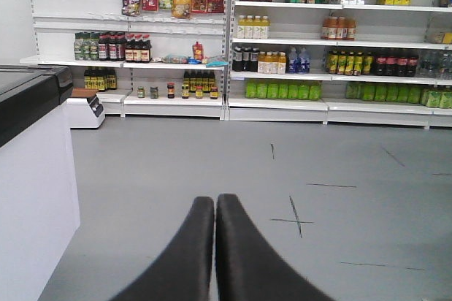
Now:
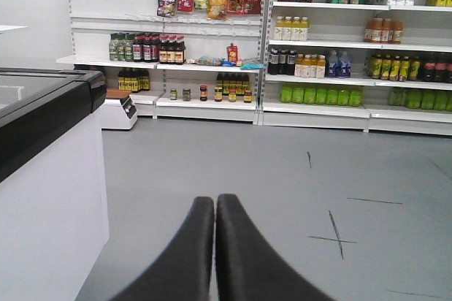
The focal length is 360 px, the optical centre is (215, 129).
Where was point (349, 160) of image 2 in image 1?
[309, 150]
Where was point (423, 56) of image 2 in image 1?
[374, 52]
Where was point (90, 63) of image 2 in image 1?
[54, 62]
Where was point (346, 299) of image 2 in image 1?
[303, 271]
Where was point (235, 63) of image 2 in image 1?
[201, 61]
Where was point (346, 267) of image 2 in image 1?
[303, 244]
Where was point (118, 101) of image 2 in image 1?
[85, 100]
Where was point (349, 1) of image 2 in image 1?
[306, 1]
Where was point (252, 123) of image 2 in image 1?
[219, 118]
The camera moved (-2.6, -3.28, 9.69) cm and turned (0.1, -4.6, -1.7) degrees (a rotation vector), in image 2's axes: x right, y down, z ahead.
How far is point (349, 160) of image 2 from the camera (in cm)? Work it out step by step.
Same point in image 1: (309, 150)
Lens distortion: small
Without the rotation = (309, 150) rotated by (-0.1, 4.6, 1.7) degrees = (340, 154)
Parallax in x = 340 - 349 = -9 px, too small to triangulate
Estimated depth: about 248.7 cm
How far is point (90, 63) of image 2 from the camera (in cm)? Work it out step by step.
Same point in image 1: (54, 62)
Lens distortion: small
Without the rotation = (54, 62) rotated by (-0.1, 4.6, 1.7) degrees = (90, 61)
Parallax in y = 61 - 63 = -2 px, too small to triangulate
Estimated depth: about 319.7 cm
